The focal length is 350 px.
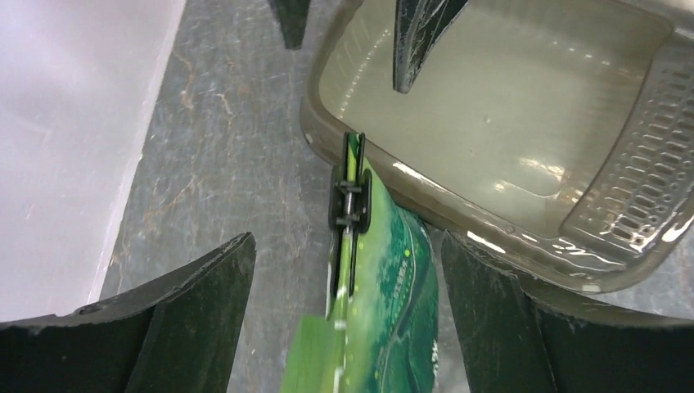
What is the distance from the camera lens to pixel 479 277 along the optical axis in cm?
10.6

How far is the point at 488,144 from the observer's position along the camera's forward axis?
0.38 metres

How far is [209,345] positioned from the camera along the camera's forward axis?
0.10m

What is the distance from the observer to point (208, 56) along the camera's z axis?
500 millimetres

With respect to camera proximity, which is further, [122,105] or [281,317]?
[122,105]

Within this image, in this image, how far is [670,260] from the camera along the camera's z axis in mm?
325

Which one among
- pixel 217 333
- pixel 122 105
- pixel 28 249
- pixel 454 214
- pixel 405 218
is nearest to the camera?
pixel 217 333

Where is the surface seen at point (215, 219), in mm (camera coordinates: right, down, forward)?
(-175, 28, 450)

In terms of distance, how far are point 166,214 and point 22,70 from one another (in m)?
0.21

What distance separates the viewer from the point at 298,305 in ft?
1.32

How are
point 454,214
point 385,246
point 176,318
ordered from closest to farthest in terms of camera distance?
point 176,318, point 385,246, point 454,214

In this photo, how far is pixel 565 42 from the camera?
1.235 feet

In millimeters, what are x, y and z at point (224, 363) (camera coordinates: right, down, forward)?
(-41, 53, 113)

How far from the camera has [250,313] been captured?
1.366 ft

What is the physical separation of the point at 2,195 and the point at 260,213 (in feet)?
0.86

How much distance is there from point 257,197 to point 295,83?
0.15m

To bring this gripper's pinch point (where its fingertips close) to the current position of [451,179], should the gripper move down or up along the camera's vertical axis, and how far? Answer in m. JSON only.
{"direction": "up", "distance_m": 0.038}

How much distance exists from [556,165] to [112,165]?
547 mm

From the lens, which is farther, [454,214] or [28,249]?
[28,249]

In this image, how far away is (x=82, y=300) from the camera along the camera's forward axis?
0.45 metres

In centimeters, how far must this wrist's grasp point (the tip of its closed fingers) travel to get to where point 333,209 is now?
4.9

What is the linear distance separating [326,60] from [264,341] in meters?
0.32

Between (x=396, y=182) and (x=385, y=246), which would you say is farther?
(x=396, y=182)

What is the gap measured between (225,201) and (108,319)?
404 millimetres

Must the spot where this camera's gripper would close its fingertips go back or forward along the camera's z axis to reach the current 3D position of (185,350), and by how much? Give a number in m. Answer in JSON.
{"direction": "back", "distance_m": 0.063}

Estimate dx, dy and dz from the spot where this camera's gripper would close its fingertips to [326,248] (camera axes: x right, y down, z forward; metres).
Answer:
(-0.029, 0.040, 0.258)

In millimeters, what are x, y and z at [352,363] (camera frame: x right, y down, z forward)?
(0, 102, 217)
